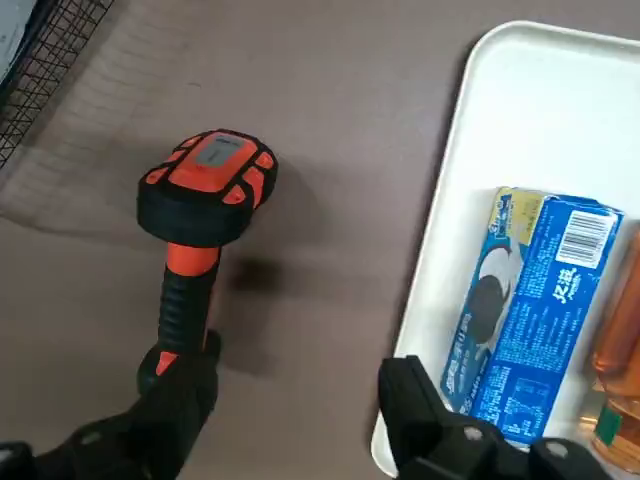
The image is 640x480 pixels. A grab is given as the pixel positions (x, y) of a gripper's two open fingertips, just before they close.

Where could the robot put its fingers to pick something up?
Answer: [[182, 262], [206, 129]]

